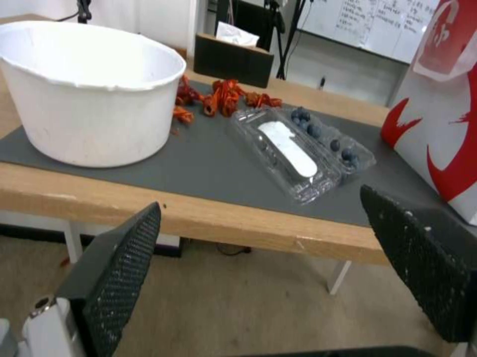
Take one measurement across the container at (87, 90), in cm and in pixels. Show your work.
Actual span ≈ 17.8 cm
Opposite edges: (78, 165), (95, 26)
Span in the image = √((95 - 78)² + (165 - 26)²) = 140 px
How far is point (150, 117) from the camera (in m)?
0.307
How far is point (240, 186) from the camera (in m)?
0.347
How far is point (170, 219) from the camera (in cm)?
28.1
